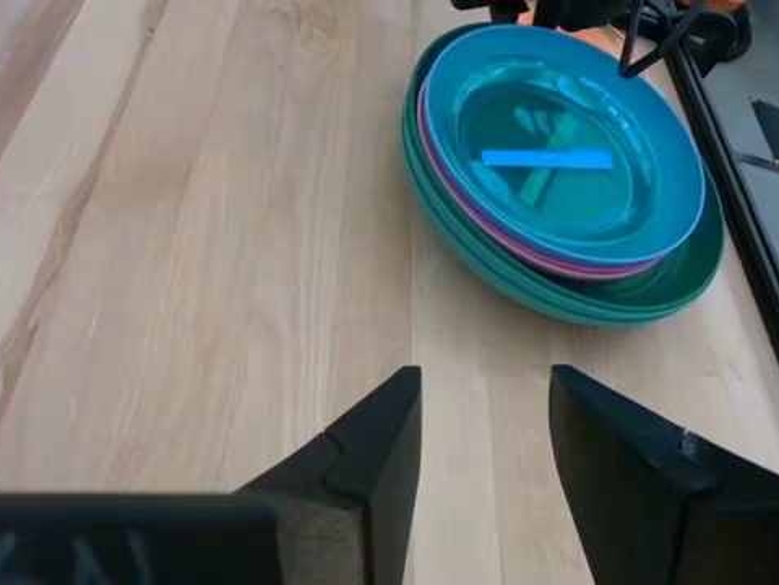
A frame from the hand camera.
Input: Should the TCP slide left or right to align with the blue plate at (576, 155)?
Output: Right, no doubt.
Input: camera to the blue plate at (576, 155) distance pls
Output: Looks like 0.362 m.
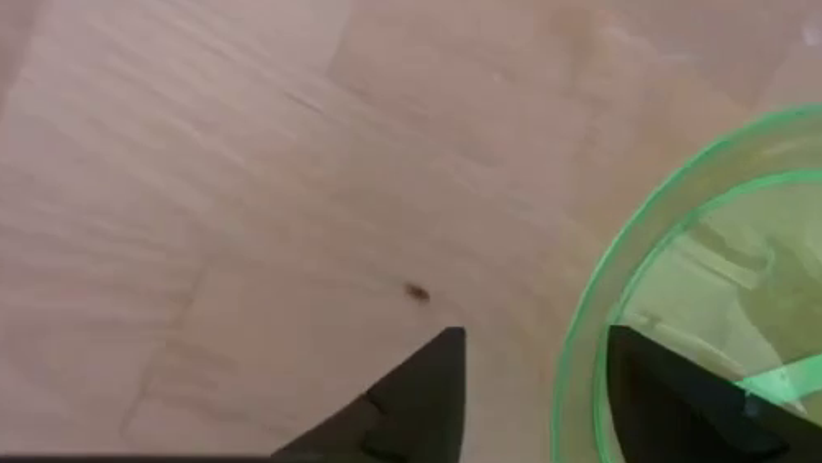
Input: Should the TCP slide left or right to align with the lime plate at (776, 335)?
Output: Right, no doubt.
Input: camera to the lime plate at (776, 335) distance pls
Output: Looks like 0.169 m.
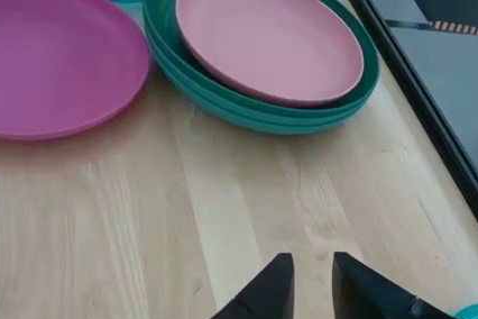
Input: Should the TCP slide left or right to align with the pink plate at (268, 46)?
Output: Left, no doubt.
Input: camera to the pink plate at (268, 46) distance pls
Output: Looks like 0.394 m.
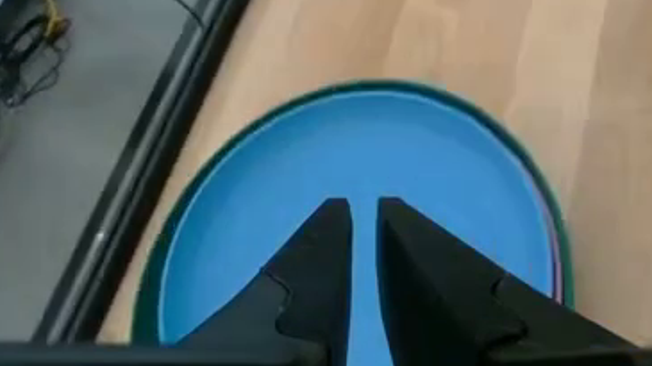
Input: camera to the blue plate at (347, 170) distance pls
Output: Looks like 0.328 m.
